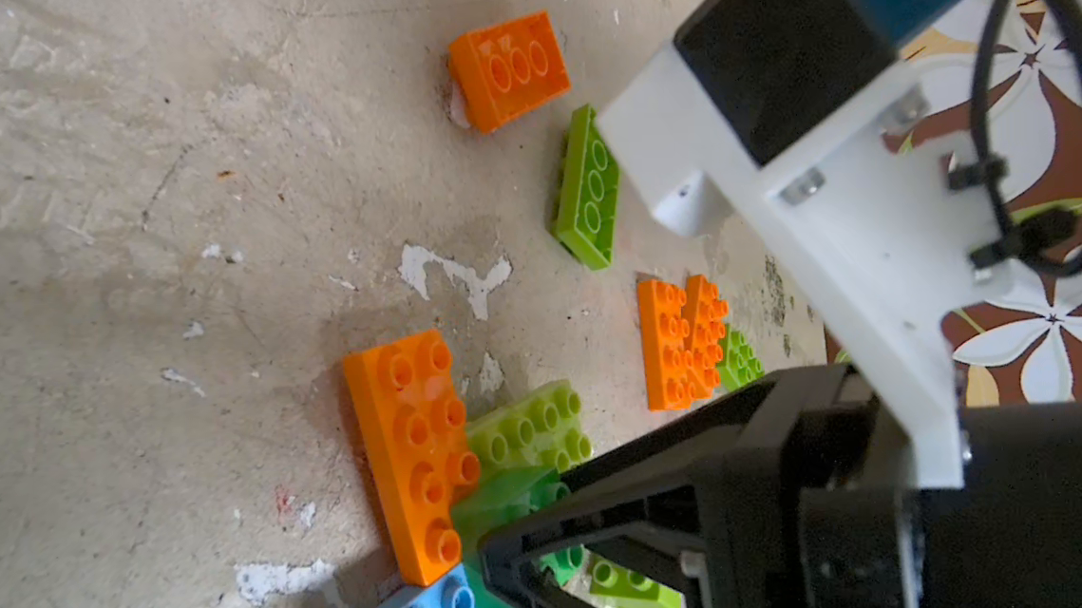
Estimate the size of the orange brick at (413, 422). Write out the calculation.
Real size ≈ 6.4 cm
Edge pixels: (392, 343), (452, 567)
Size in the image = √((452 - 392)² + (567 - 343)²) = 232 px
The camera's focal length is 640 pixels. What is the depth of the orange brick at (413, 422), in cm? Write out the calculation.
Distance = focal length · real size / size in the image = 640 · 6.4 / 232 = 17.7 cm
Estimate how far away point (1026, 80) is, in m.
0.599
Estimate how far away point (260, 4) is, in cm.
17.9
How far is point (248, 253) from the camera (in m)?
0.168
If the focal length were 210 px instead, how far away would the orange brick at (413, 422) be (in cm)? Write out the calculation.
Distance = focal length · real size / size in the image = 210 · 6.4 / 232 = 5.8 cm
